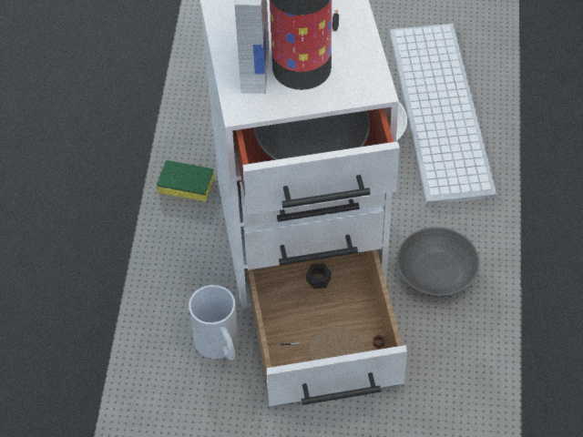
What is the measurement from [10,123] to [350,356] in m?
1.79

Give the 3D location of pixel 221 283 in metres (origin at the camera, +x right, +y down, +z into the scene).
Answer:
(-0.122, 0.114, 2.376)

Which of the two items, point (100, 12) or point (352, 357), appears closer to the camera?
point (352, 357)

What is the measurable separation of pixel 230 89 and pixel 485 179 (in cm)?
67.1

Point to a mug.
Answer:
(214, 309)

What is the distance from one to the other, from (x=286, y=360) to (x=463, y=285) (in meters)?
0.34

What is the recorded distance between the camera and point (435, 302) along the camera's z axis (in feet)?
7.69

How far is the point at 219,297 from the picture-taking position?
226.5 centimetres

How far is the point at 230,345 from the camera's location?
2205 millimetres

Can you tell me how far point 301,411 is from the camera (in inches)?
87.59

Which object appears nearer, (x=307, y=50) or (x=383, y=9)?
(x=307, y=50)

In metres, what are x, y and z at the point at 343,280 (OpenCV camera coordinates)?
(0.091, 0.109, 2.359)

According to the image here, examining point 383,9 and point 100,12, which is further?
point 100,12

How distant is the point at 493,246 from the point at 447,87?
36.7 cm

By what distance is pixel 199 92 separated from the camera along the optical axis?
2.64 metres

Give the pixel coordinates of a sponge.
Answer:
(185, 180)

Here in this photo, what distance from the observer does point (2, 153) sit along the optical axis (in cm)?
359.0

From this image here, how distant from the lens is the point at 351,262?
7.812 feet

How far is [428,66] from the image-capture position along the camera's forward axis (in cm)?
264.6
